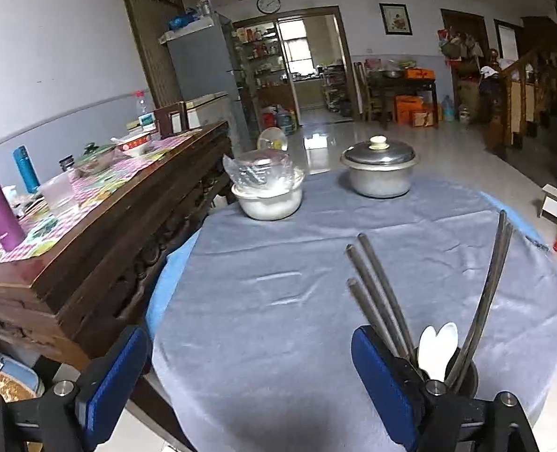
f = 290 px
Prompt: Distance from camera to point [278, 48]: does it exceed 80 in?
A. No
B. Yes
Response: B.

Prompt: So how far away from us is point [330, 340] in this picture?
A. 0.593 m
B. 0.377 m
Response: B.

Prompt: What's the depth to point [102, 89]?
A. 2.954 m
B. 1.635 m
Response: B.

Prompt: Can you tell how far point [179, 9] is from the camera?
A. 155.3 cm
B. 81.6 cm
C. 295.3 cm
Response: C.

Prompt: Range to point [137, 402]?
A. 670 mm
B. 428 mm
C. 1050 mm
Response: B.

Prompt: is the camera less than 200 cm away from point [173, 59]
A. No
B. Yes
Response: A.

